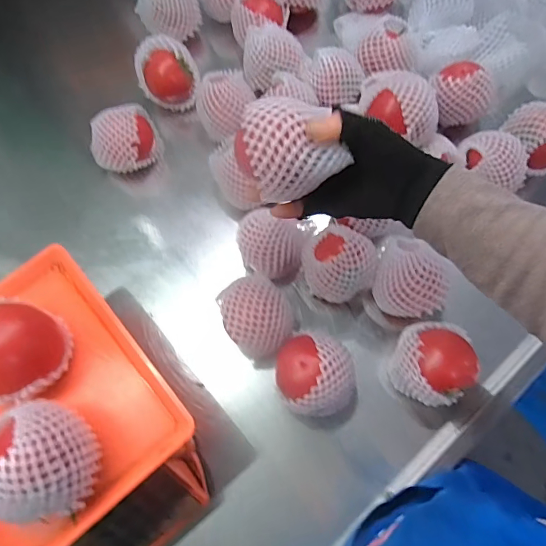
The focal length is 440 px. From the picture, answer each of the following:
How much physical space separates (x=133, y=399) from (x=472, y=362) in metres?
0.349

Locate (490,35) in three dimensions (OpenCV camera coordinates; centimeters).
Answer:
(30.2, -33.1, 60.5)

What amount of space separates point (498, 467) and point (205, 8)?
126.4 centimetres

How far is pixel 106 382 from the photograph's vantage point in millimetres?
430

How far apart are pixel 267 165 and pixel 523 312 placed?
0.745ft

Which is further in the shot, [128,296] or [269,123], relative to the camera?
[128,296]

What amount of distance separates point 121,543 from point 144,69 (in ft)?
1.838

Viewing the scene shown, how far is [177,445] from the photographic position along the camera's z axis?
1.211 feet

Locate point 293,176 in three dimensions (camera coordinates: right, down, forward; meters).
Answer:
(0.016, -0.075, 0.340)

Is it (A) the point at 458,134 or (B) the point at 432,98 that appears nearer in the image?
(B) the point at 432,98

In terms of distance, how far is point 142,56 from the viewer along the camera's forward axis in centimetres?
58.0

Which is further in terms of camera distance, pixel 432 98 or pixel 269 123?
pixel 432 98

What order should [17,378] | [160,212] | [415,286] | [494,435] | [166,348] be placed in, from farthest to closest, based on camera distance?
[494,435] > [160,212] > [166,348] > [415,286] > [17,378]

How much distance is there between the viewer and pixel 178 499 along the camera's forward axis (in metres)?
0.429

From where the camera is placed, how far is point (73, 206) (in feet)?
1.992

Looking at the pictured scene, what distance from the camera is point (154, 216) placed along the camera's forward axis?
58.2 cm

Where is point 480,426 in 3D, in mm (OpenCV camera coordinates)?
(228, 170, 480)

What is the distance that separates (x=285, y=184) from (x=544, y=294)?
20.7cm

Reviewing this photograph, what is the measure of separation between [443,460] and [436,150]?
34.9 centimetres

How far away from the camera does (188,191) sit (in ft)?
1.968

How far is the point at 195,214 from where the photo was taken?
0.585m

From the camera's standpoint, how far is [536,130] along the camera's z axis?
515 mm

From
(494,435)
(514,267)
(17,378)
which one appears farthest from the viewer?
(494,435)
